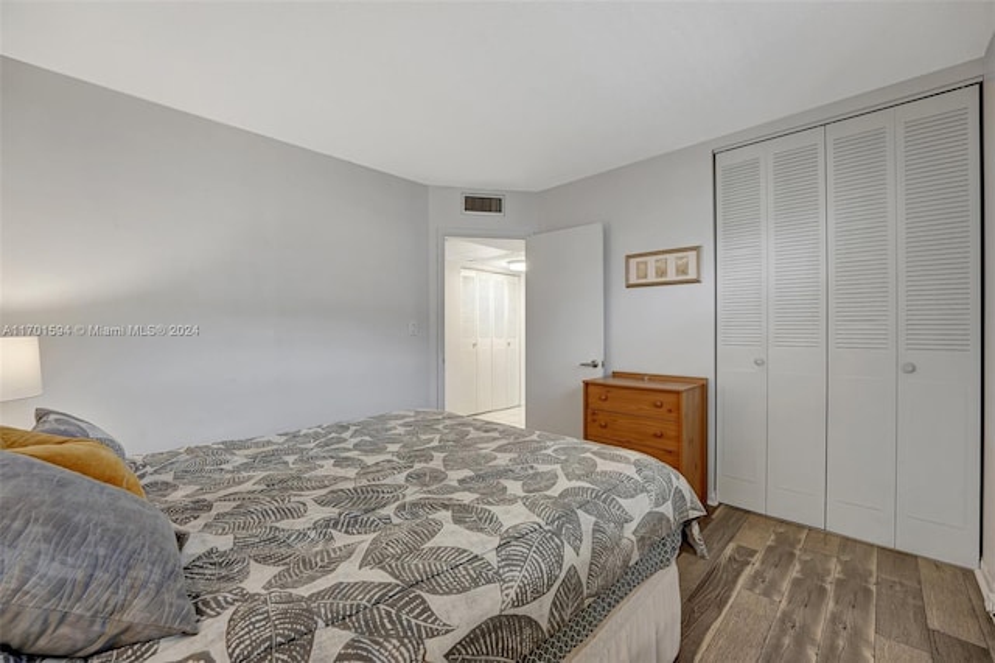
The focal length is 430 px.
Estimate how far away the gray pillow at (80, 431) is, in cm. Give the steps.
Endpoints: (34, 417), (123, 446)
True size ≈ 30.2 cm
Size in the image = √((123 − 34)² + (446 − 417)²) = 94 px
Distance from the camera = focal length × true size / size in the image = 430 × 30.2 / 94 = 138.1 cm
